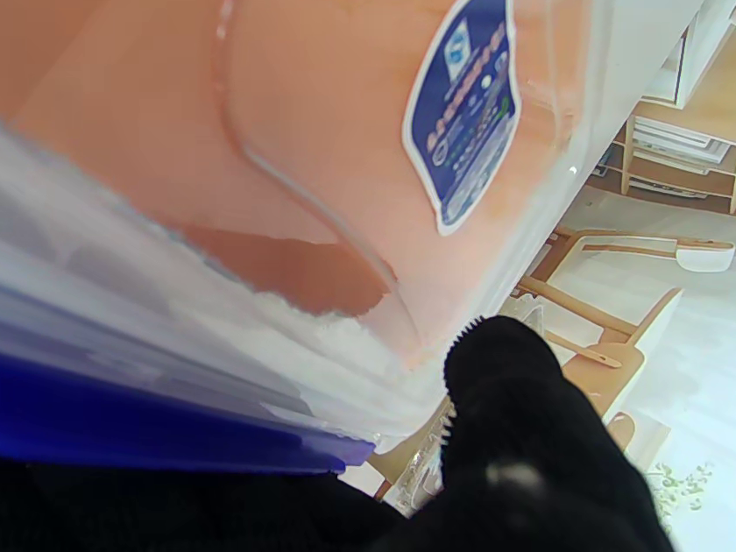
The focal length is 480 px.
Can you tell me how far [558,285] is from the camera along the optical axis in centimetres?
64.4

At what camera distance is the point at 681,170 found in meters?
0.706

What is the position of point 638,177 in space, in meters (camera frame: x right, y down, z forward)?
(0.364, -0.135, 0.718)

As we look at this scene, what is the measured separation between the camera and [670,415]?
1.689ft

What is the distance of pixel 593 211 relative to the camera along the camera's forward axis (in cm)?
70.7

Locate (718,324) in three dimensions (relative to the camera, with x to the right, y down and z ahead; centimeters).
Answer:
(36.0, 5.1, 55.8)

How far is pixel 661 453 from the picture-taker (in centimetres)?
49.7

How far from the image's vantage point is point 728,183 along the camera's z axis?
674 millimetres

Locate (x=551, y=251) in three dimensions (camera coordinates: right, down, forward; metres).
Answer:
(0.236, -0.032, 0.674)

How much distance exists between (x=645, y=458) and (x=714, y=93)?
1.622 ft

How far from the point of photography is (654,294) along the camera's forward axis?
1.992 feet

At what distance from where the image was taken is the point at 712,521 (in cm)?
45.8

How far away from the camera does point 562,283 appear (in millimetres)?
644
